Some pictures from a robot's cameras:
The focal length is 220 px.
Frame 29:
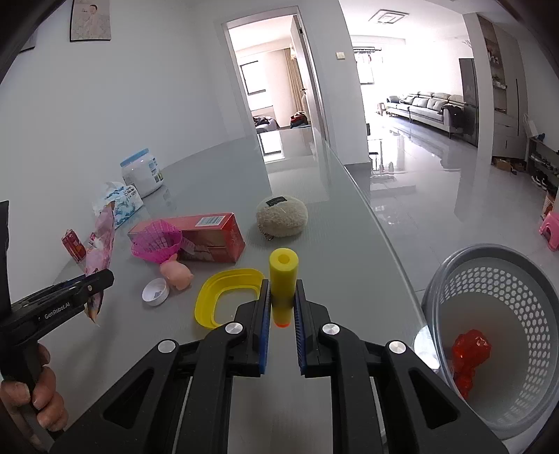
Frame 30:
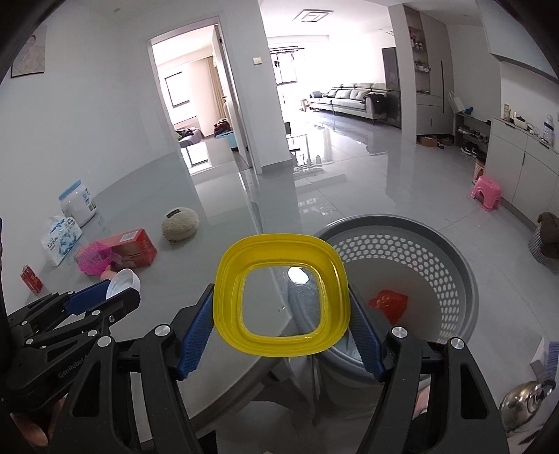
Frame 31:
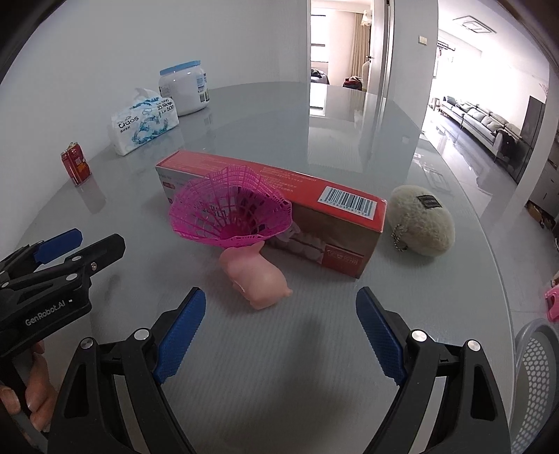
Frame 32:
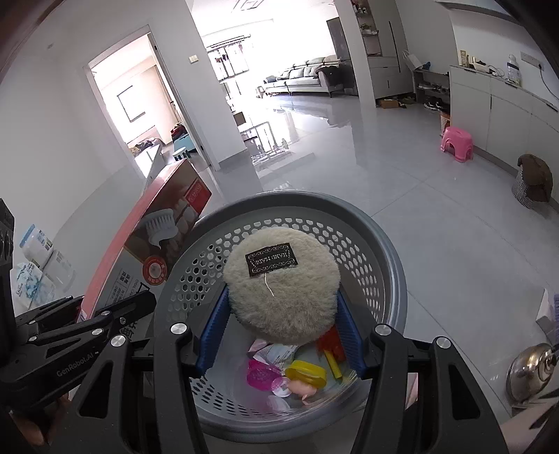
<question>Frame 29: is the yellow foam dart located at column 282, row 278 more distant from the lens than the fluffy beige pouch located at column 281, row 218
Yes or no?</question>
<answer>no</answer>
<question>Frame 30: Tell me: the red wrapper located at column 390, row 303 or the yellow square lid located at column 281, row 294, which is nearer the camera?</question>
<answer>Of the red wrapper located at column 390, row 303 and the yellow square lid located at column 281, row 294, the camera is closer to the yellow square lid.</answer>
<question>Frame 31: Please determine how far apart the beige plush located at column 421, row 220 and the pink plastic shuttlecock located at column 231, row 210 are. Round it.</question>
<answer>The Euclidean distance from the beige plush located at column 421, row 220 to the pink plastic shuttlecock located at column 231, row 210 measures 15 cm.</answer>
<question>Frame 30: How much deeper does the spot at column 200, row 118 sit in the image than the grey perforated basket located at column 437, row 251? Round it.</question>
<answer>Along the optical axis, the spot at column 200, row 118 is offset behind the grey perforated basket located at column 437, row 251 by 459 cm.</answer>
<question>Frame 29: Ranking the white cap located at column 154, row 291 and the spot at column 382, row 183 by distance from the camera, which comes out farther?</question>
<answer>Ranking the white cap located at column 154, row 291 and the spot at column 382, row 183 by depth, the farther comes out as the spot at column 382, row 183.</answer>
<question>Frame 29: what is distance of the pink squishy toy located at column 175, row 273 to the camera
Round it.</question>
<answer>The pink squishy toy located at column 175, row 273 appears at a camera distance of 23 cm.</answer>
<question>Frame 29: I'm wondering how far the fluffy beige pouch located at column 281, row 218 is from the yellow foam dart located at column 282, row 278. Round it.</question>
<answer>As the crow flies, the yellow foam dart located at column 282, row 278 to the fluffy beige pouch located at column 281, row 218 is 17 cm.</answer>
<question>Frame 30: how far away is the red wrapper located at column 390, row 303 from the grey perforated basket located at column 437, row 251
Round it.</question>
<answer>The vector from the grey perforated basket located at column 437, row 251 to the red wrapper located at column 390, row 303 has a length of 13 cm.</answer>
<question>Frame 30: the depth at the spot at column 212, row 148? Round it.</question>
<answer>The depth at the spot at column 212, row 148 is 81 cm.</answer>
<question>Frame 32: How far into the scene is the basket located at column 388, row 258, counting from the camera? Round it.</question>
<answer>From where the picture was taken, the basket located at column 388, row 258 is about 15 cm away.</answer>
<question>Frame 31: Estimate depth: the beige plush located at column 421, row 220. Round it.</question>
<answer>The depth of the beige plush located at column 421, row 220 is 14 cm.</answer>
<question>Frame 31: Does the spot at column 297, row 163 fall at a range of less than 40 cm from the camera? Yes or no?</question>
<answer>yes</answer>
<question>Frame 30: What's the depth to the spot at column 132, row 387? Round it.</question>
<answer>Looking through the camera, the spot at column 132, row 387 is about 15 cm away.</answer>
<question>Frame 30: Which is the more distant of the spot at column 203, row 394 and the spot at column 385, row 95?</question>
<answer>In terms of distance to the camera, between the spot at column 203, row 394 and the spot at column 385, row 95 the larger belongs to the spot at column 385, row 95.</answer>
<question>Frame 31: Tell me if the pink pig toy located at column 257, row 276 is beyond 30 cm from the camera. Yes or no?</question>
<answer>no</answer>
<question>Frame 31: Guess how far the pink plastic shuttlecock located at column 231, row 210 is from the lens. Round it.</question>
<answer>Along the camera's viewing axis, the pink plastic shuttlecock located at column 231, row 210 is 15 cm out.</answer>
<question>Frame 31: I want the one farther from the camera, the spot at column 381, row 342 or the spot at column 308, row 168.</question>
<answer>Of the spot at column 381, row 342 and the spot at column 308, row 168, the more distant from the viewpoint is the spot at column 308, row 168.</answer>
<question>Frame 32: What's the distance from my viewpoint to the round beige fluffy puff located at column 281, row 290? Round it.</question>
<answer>The round beige fluffy puff located at column 281, row 290 is at a depth of 10 cm.</answer>
